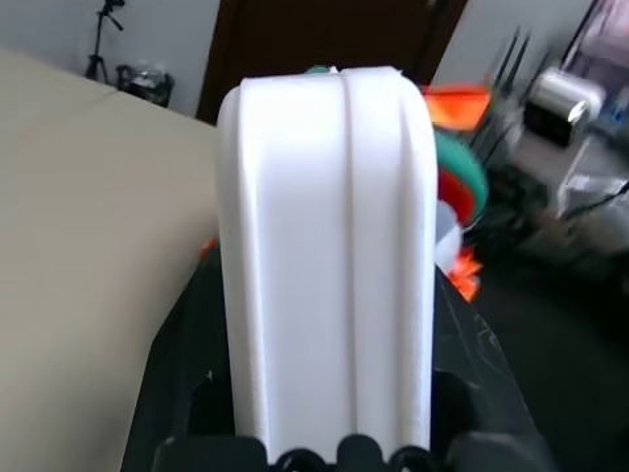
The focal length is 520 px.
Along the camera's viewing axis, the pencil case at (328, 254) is 7.2 cm out.
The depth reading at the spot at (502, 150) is 45.5 cm.
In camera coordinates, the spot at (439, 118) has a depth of 37.9 cm.
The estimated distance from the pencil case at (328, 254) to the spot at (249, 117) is 2.1 cm.
